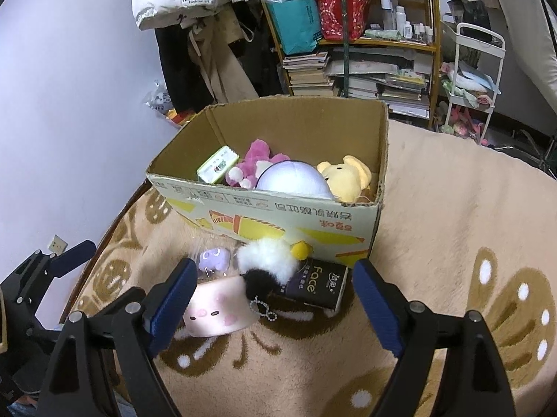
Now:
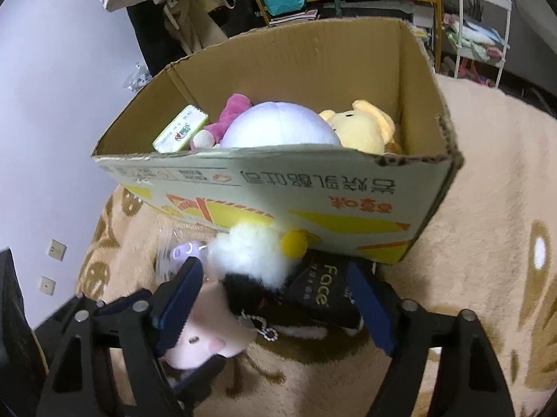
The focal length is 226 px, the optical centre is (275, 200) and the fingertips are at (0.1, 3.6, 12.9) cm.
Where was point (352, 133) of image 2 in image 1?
[339, 183]
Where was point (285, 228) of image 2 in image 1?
[292, 239]
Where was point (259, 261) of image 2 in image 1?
[277, 263]
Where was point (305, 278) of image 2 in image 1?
[301, 274]
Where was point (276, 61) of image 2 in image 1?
[292, 121]
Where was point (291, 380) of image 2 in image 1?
[285, 352]
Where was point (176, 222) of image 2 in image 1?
[202, 232]
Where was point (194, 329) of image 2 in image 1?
[216, 306]
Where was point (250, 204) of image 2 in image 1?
[273, 221]
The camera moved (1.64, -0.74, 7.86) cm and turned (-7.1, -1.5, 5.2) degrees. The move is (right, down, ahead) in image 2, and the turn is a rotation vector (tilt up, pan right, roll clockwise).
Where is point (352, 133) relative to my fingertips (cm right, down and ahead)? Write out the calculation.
Same point in image 1: (339, 183)
Lens distortion: too large to triangulate
Depth: about 14.4 cm
Right of the camera: about 5.3 cm
Down from the camera: about -4.6 cm
From the fingertips = (right, down, depth) - fingertips = (5.3, -4.6, 14.4) - (0.1, 3.6, 12.9) = (5.2, -8.2, 1.5) cm
Would closing now pinch that exact spot? no
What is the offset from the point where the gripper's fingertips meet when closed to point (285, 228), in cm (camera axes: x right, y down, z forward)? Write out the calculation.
Same point in image 1: (292, 239)
Lens distortion: small
Without the rotation = (292, 239) rotated by (7.1, 1.5, -5.2) degrees = (300, 209)
Parallax in y = 209 - 228 = -19 px
Pixels from centre = 209 - 200 = 9 px
Depth = (focal length * move down - pixels from centre * move ahead) / parallax = (226 * (-0.74) - 9 * 7.86) / (-19) = (-167.24 - 70.74) / (-19) = -237.98 / (-19) = 12.5 cm
Right of the camera = (x - centre x) * depth / focal length = (285 - 275) * 12.5 / 226 = 0.6 cm
Down from the camera = (y - centre y) * depth / focal length = (228 - 200) * 12.5 / 226 = 1.5 cm
From the fingertips = (right, down, depth) - fingertips = (0.6, 1.5, 12.5) - (0.1, 3.6, 12.9) = (0.5, -2.1, -0.4) cm
Would closing now pinch that exact spot? no
